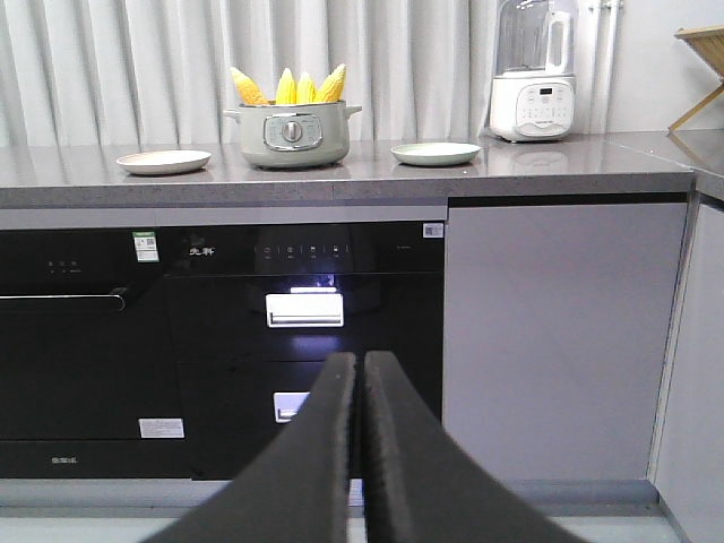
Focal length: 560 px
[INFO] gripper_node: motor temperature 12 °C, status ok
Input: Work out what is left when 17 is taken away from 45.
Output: Taking 17 away from 45 leaves 28.
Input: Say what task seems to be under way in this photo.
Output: A gripper seems to be facing a kitchen counter, perhaps to move corn between the pot and the plates.
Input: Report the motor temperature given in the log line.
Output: 12 °C
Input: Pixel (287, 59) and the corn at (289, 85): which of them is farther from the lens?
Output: pixel (287, 59)
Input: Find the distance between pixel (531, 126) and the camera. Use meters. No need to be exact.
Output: 1.4 metres
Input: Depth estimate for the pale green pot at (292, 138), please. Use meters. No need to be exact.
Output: 1.2 metres
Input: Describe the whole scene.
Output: A kitchen counter with a dark top holds a pale green pot with yellow corn sticking out, a plate on either side of it, and a white blender with a clear jug. Below the counter are black appliance-like panels and a plain grey panel. A dark gripper shape rises from the bottom edge of the photo.
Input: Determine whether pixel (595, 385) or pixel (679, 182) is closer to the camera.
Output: pixel (679, 182)
